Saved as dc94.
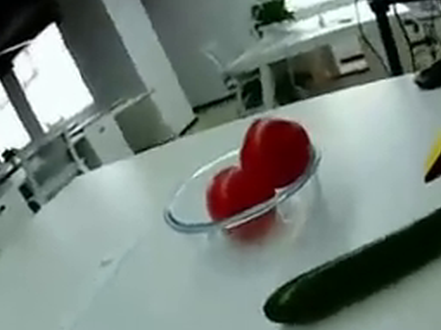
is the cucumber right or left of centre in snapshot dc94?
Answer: right
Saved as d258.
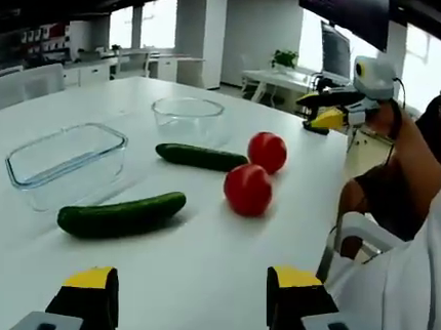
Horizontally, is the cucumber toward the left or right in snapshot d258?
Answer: left
